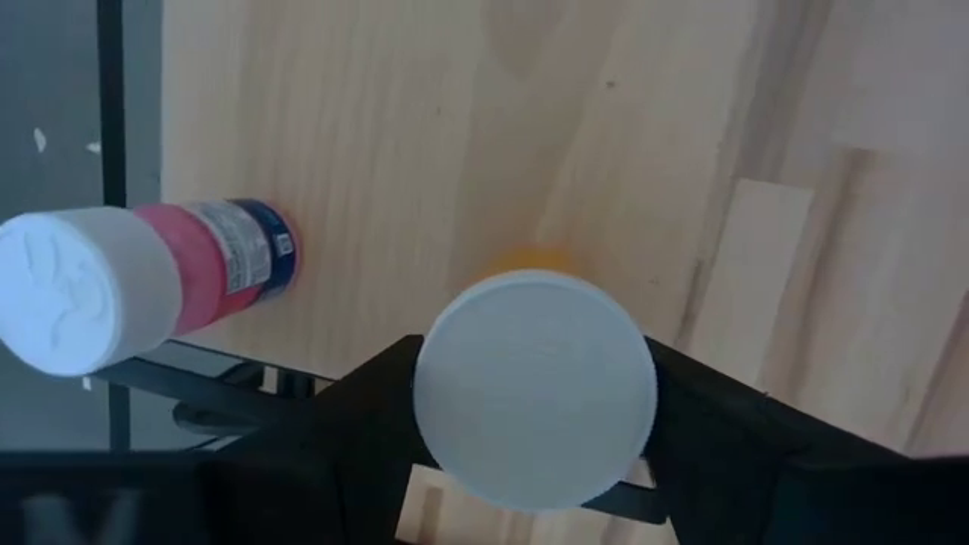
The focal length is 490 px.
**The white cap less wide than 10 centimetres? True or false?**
true

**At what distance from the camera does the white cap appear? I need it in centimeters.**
8.6

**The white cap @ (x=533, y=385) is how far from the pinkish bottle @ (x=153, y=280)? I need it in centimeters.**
9.4

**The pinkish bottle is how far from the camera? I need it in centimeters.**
11.5

